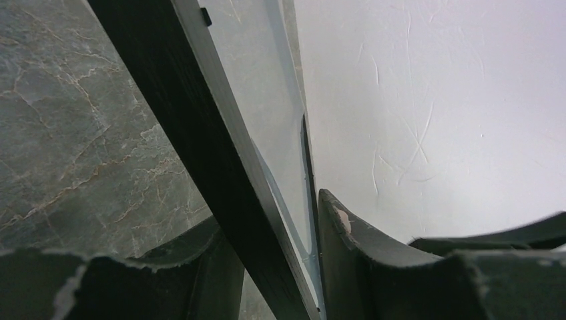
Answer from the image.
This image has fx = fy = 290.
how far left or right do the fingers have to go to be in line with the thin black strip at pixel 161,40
Around 26 millimeters to the left.

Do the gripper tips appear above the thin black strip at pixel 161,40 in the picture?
No.

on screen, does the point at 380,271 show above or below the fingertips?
In the image, the point at 380,271 is below the fingertips.

